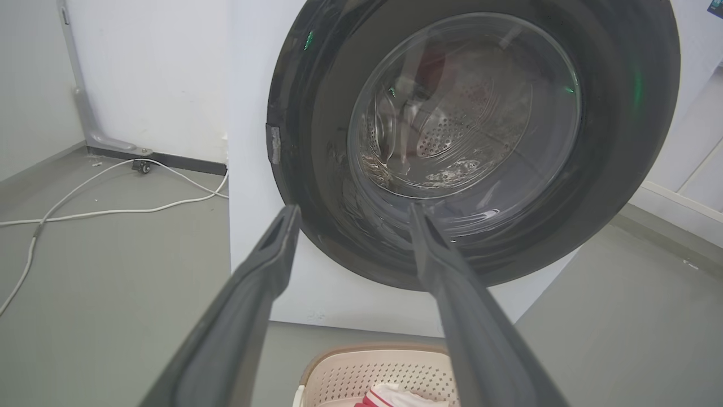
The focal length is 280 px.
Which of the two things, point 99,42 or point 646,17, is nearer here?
point 646,17

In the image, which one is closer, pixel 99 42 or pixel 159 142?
pixel 99 42

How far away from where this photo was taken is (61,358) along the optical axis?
0.48m

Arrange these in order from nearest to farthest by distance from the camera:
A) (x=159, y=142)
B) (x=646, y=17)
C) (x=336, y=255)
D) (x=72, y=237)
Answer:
(x=646, y=17)
(x=336, y=255)
(x=72, y=237)
(x=159, y=142)

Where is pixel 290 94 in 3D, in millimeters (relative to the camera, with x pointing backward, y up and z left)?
(-309, 112, 79)

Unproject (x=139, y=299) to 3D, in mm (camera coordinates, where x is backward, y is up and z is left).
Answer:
(-613, -237, 504)

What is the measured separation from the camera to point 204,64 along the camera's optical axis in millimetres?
863

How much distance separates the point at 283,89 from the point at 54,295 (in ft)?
2.41

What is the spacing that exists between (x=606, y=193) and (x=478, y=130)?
0.19 metres

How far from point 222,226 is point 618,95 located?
3.052 feet

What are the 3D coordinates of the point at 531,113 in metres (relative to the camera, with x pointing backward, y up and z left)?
(-0.390, 0.115, -0.242)

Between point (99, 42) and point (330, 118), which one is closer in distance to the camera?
point (330, 118)

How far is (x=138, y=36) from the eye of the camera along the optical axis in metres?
0.81

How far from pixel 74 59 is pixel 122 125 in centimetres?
23.8

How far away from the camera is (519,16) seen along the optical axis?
287 millimetres

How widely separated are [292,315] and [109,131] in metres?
1.00

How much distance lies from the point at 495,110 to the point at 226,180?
0.97 metres

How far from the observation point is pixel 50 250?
2.185ft

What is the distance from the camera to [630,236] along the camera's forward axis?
4.138 feet

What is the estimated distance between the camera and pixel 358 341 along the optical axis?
618 millimetres

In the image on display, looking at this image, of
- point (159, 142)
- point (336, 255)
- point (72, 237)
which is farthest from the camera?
point (159, 142)

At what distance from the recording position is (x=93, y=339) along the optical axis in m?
0.52

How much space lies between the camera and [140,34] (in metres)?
0.80
